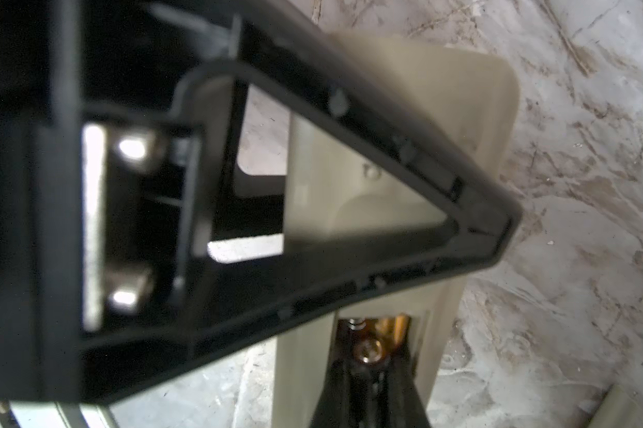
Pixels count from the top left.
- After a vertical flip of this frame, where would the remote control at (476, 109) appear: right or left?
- right
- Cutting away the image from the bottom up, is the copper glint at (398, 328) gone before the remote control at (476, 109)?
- yes
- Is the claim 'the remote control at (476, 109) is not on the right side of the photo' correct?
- no
